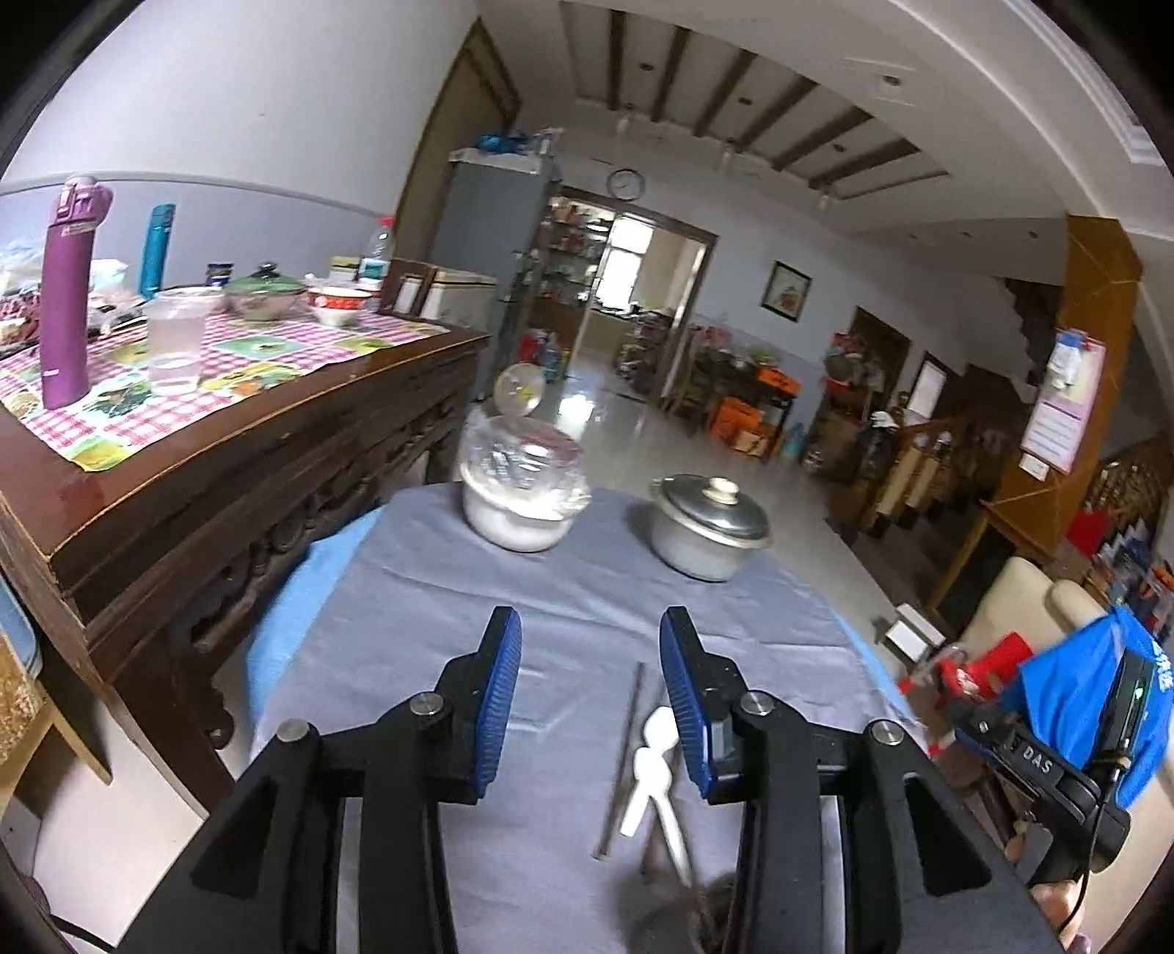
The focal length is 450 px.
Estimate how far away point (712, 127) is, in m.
2.724
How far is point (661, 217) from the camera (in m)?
4.016
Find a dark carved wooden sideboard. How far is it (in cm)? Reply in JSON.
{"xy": [202, 564], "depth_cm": 26.2}
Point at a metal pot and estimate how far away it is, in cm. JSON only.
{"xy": [706, 525], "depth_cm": 66.2}
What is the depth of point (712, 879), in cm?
27.0
